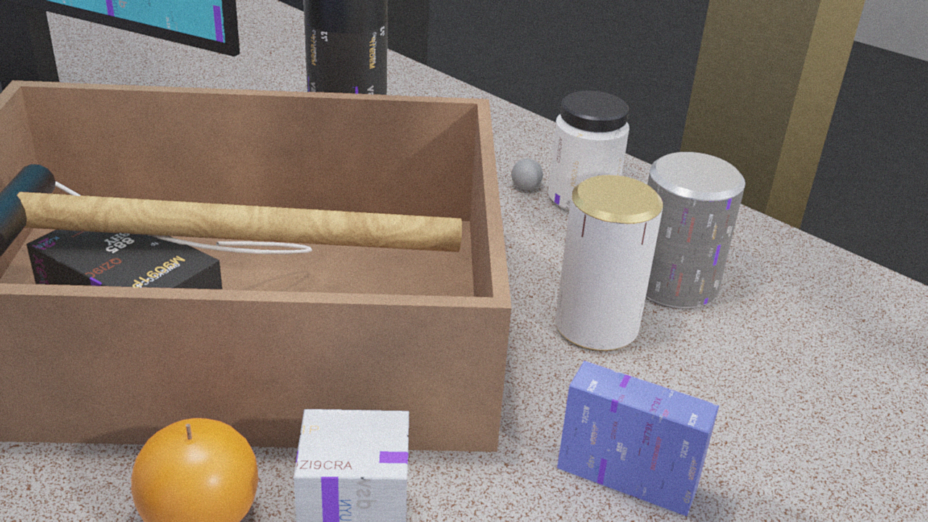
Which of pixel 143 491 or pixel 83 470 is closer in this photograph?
pixel 143 491

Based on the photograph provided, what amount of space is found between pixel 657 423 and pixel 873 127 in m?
2.372

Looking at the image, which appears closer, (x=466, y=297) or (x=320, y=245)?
(x=466, y=297)

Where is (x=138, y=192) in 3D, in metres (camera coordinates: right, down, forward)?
(-0.289, -0.061, 0.864)

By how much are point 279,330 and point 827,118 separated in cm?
163.6

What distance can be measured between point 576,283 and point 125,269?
0.320m

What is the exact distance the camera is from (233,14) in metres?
0.818

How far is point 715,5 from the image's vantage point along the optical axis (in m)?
1.827

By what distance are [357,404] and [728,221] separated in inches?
12.93

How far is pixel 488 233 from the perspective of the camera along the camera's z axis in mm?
653

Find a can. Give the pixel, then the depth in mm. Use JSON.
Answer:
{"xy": [607, 261], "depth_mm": 696}

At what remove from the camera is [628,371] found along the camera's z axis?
2.387 ft

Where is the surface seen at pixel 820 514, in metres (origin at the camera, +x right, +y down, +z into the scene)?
(0.227, 0.162, 0.620)

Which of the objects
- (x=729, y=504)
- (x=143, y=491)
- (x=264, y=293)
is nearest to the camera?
(x=143, y=491)

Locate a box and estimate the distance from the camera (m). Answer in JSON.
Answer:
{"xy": [351, 466], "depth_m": 0.541}

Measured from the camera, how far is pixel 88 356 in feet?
1.958

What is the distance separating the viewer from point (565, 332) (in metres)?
0.748

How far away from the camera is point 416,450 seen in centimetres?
64.8

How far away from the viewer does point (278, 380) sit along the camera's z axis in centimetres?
61.1
